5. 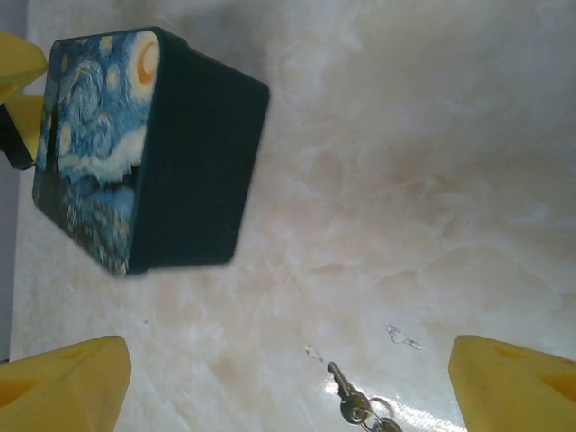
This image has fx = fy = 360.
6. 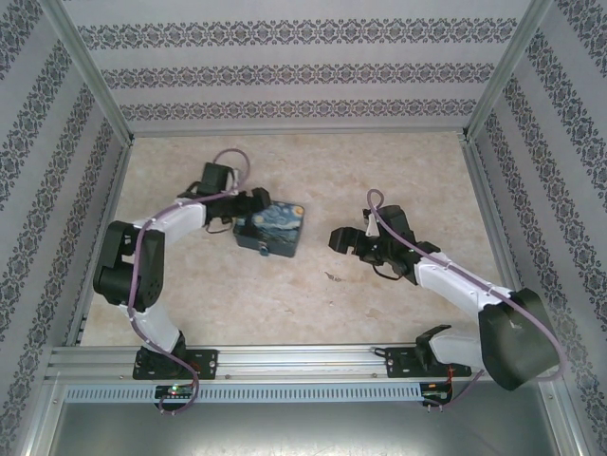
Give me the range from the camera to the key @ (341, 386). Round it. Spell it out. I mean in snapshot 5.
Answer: Eighteen centimetres
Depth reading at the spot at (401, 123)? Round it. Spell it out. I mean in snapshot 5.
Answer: Sixteen centimetres
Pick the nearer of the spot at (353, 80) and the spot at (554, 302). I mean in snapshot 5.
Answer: The spot at (554, 302)
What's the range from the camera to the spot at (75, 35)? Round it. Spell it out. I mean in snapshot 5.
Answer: Forty-five centimetres
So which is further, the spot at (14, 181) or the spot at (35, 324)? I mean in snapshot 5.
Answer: The spot at (14, 181)
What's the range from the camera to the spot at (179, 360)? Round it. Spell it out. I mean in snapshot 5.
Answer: Twenty-seven centimetres
